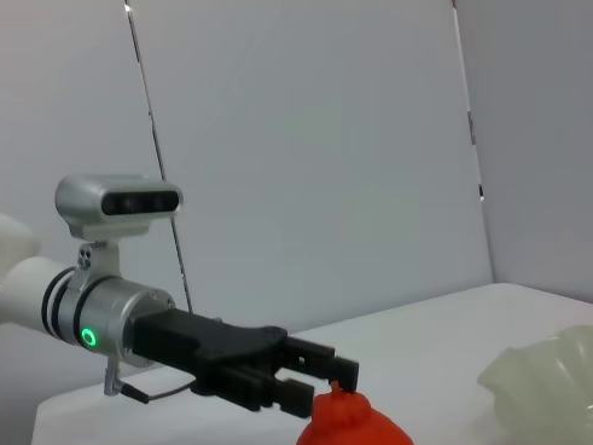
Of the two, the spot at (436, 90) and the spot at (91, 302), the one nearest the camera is the spot at (91, 302).
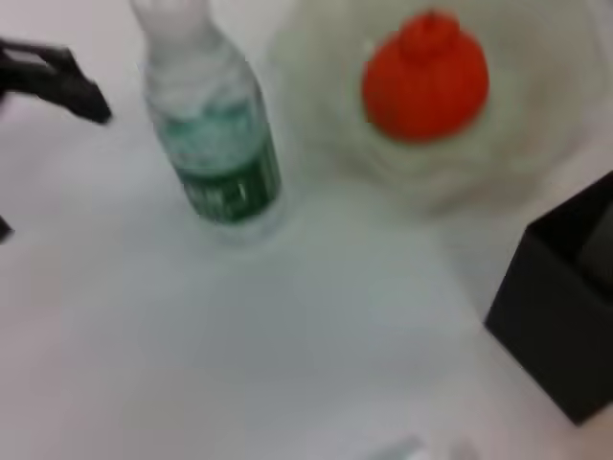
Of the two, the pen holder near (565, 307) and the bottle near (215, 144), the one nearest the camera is the pen holder.
